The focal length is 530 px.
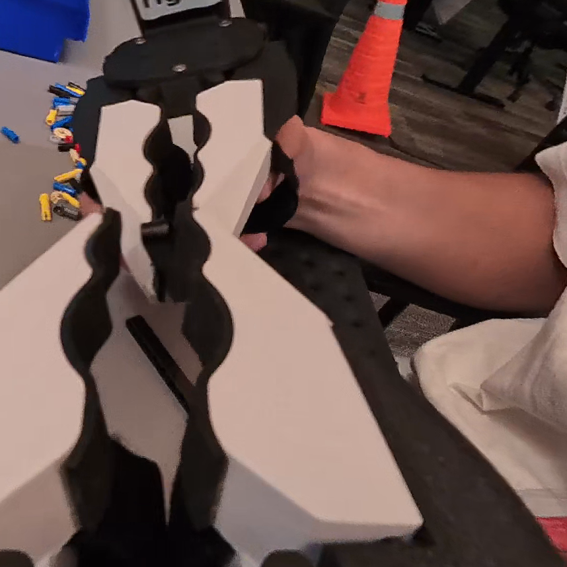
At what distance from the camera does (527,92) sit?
4.26 m

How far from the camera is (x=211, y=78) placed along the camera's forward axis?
214 millimetres

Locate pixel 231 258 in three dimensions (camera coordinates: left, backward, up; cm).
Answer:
(1.3, -11.5, 0.6)

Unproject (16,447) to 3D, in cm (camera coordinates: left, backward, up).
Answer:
(3.7, -6.7, -2.3)

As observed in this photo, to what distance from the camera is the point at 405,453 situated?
0.08m

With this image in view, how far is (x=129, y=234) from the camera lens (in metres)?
0.16

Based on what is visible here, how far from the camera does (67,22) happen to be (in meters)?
0.40

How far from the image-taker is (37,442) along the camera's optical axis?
0.07m

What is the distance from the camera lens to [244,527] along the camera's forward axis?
7.1 cm

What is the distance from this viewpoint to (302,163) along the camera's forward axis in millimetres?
332

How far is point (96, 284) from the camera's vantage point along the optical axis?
0.330 feet
